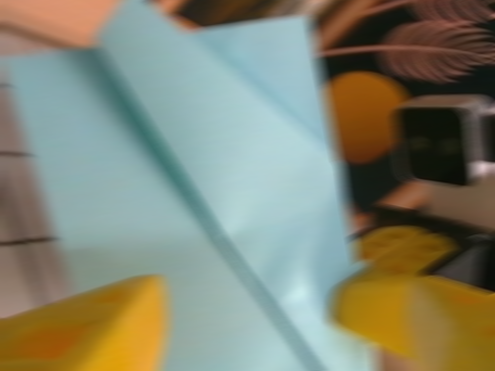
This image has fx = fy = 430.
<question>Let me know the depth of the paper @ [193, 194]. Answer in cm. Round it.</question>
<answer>13 cm</answer>
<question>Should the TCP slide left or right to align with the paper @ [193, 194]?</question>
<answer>Left</answer>
